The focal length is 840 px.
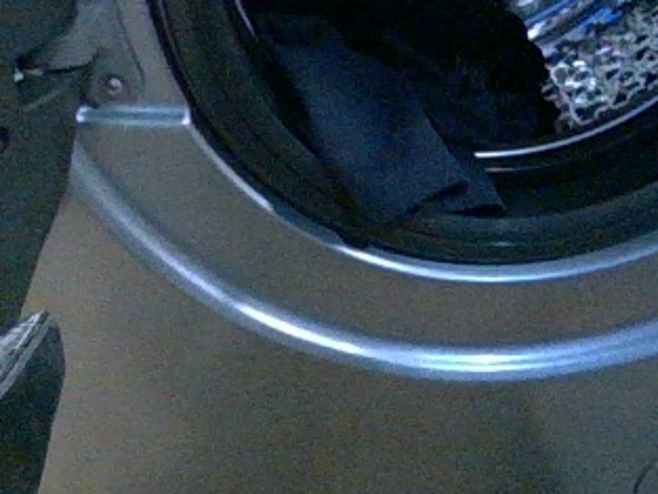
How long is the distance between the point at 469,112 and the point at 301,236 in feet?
0.558

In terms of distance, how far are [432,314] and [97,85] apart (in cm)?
24.1

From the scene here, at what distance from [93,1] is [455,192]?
0.716 feet

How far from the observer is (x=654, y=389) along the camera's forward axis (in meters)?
0.558

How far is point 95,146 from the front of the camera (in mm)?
428

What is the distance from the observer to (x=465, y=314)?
520 mm

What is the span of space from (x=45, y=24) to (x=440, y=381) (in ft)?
1.083

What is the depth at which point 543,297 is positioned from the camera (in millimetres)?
514

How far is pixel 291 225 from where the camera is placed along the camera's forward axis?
472 millimetres

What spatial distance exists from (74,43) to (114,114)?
58 mm

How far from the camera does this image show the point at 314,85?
1.533 feet

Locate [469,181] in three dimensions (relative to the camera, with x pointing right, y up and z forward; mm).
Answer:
(85, 40, 506)

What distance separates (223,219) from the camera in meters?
0.467

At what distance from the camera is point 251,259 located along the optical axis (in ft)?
1.595

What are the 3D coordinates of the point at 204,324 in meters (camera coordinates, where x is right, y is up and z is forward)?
(-0.075, -0.046, 0.509)

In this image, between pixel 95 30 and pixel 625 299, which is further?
pixel 625 299

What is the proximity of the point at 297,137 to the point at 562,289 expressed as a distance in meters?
0.187

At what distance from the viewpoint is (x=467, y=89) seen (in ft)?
1.953

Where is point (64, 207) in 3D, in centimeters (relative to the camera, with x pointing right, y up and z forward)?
(-14.1, 2.1, 44.3)
